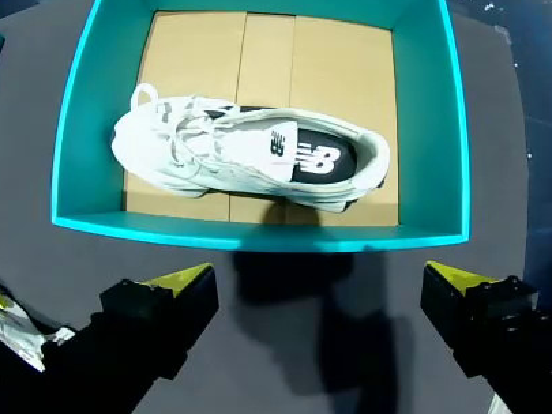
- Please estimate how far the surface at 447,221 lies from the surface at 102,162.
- Around 14.3 inches.
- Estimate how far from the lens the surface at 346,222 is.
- Around 13.5 inches.
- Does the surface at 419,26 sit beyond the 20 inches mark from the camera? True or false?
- False.
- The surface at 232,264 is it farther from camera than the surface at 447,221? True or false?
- True.
